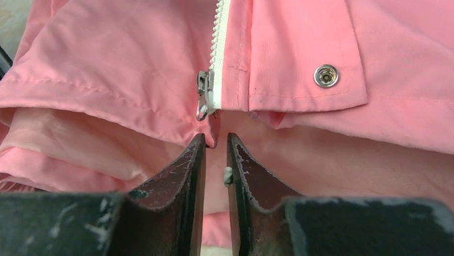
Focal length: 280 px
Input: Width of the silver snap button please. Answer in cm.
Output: approx. 1.0 cm
